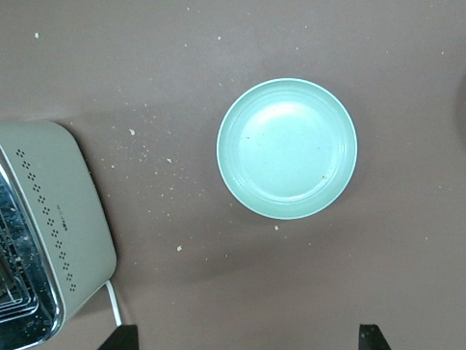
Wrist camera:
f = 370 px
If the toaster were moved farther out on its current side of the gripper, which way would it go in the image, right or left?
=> Left
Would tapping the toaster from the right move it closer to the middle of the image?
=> No
